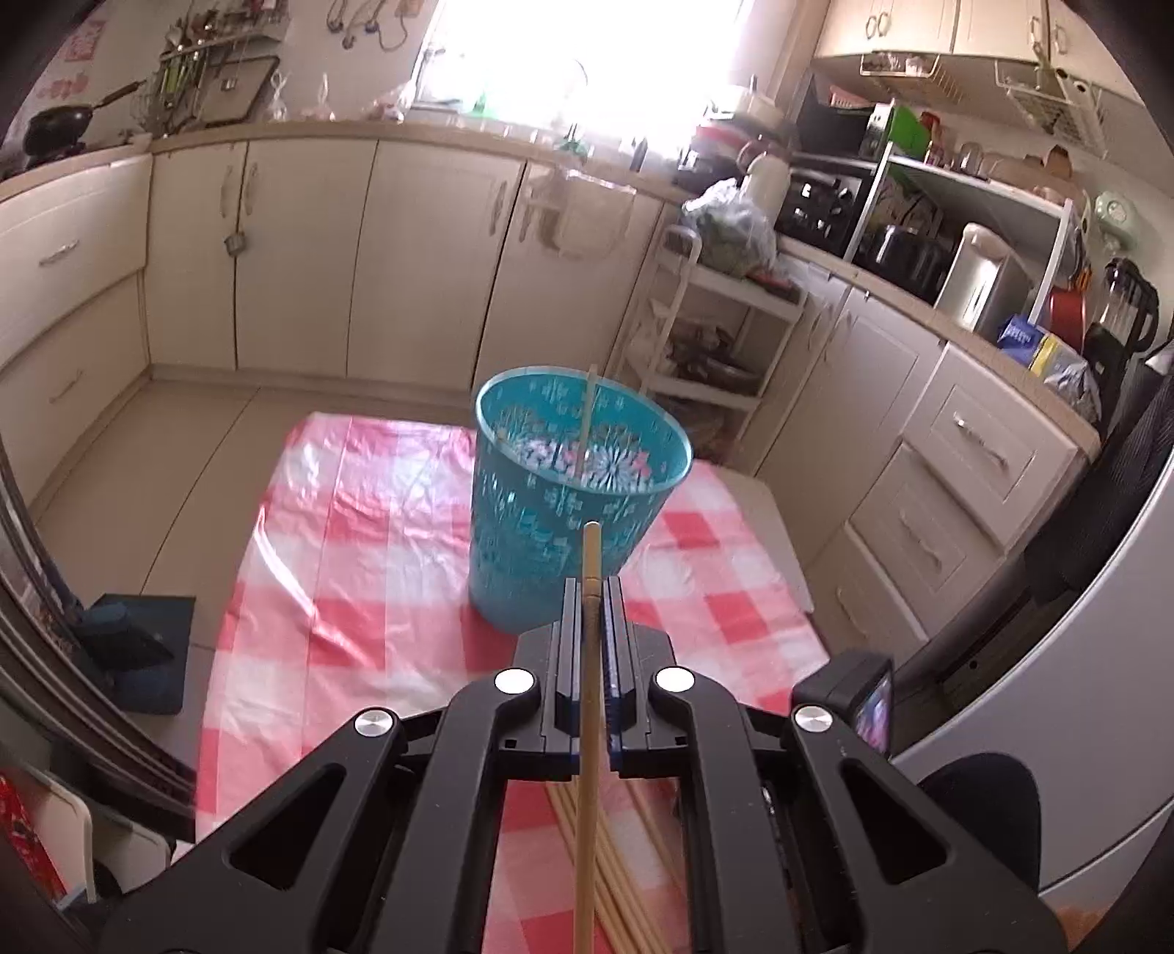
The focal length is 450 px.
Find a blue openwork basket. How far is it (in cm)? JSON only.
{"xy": [532, 508], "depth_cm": 23.3}
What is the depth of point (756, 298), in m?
0.959
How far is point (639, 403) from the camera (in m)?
0.316
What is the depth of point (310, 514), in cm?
33.1
